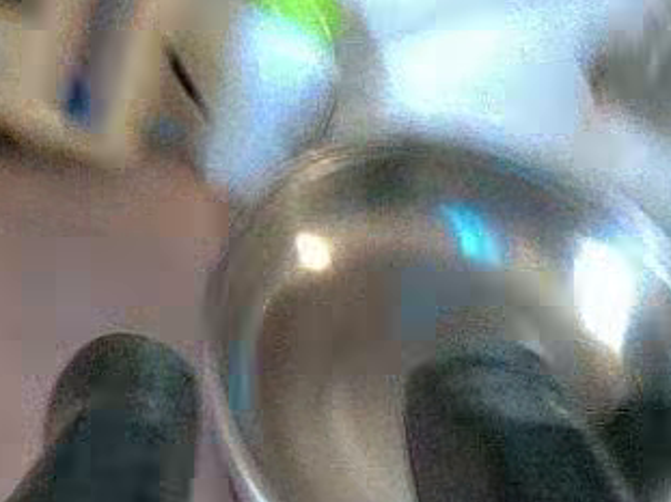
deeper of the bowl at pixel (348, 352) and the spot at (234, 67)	The spot at (234, 67)
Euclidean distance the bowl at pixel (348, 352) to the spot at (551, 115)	34.0 centimetres
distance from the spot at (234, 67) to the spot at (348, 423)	22.0 centimetres
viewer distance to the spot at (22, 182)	34.8 centimetres
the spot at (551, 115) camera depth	55.2 centimetres
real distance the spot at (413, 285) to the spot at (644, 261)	7.0 centimetres
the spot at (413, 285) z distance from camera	27.6 centimetres
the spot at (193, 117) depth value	46.3 centimetres
